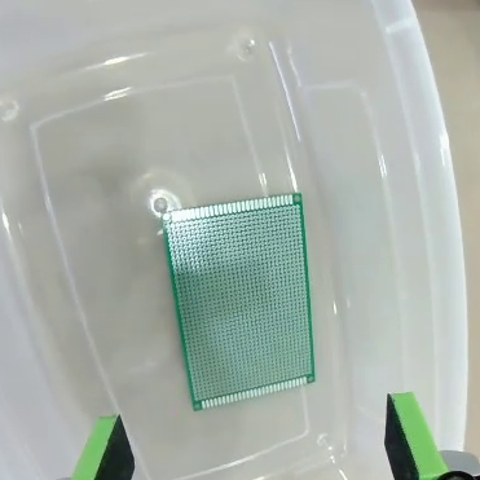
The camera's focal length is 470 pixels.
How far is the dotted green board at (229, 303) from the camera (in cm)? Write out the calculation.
Real span ≈ 8.0 cm
Endpoints: (176, 311), (308, 292)
Apparent span = sqrt((308 - 176)^2 + (311 - 292)^2) = 133 px
Distance from the camera = focal length * real span / apparent span = 470 * 8.0 / 133 = 28.3 cm
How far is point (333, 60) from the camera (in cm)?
20.2
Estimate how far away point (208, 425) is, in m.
0.287
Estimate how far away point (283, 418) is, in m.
0.298
